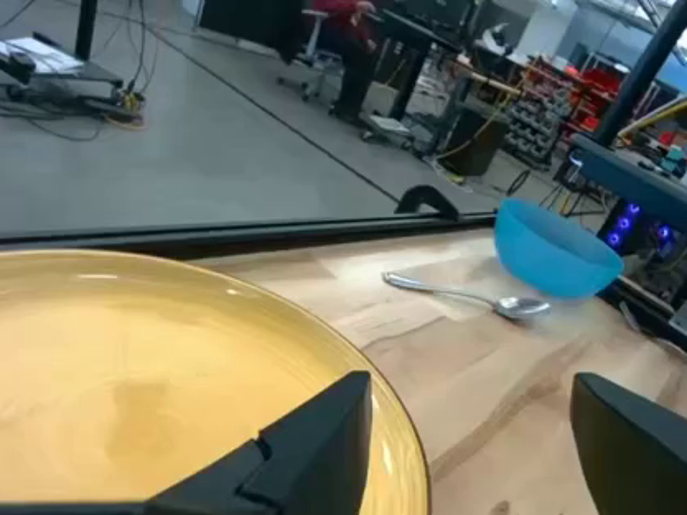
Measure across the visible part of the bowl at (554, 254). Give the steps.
Real size ≈ 15.4 cm
Edge pixels: (497, 226), (609, 282)
Size in the image = √((609 − 497)² + (282 − 226)²) = 125 px
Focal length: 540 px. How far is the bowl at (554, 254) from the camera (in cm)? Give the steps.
Distance from the camera = focal length × real size ÷ size in the image = 540 × 15.4 ÷ 125 = 66.5 cm
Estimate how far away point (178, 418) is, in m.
0.294
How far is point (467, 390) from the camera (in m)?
0.411
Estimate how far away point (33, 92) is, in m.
2.664
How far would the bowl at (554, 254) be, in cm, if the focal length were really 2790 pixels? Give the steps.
Distance from the camera = focal length × real size ÷ size in the image = 2790 × 15.4 ÷ 125 = 343.7 cm
